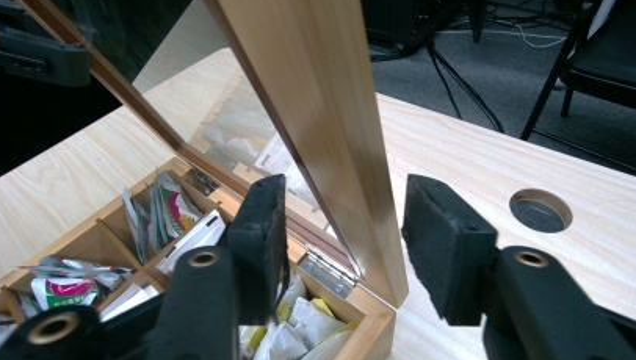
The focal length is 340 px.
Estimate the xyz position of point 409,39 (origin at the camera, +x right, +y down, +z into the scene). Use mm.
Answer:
(439, -673, 1625)

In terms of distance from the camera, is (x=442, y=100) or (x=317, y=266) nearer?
(x=317, y=266)

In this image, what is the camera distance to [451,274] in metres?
0.07

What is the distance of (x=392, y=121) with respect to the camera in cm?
41.7

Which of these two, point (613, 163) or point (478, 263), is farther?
point (613, 163)

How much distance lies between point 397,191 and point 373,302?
0.17 m

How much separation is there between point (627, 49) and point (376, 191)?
1.06 meters

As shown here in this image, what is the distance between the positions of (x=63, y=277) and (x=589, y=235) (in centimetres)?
41.1

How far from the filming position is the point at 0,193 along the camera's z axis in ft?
1.36

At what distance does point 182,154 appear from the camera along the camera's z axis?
0.29 m

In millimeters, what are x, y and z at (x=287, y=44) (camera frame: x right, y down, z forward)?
(-6, -25, 62)

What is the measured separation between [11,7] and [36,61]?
0.07m

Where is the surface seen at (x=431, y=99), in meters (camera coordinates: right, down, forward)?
(0.484, -0.344, 1.448)

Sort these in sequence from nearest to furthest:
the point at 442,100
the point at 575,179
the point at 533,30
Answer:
the point at 575,179, the point at 442,100, the point at 533,30

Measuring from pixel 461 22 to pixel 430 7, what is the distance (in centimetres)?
21.6

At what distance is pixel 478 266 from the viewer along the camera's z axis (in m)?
0.07

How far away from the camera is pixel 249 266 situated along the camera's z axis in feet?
0.24

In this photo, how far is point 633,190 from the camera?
1.019ft

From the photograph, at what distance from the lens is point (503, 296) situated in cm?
6.4

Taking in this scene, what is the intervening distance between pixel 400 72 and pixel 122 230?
1.55 metres

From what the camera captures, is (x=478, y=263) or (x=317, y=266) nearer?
(x=478, y=263)

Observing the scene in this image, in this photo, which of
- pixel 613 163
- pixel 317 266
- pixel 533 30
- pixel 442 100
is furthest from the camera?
pixel 533 30

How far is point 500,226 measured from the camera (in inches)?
11.90
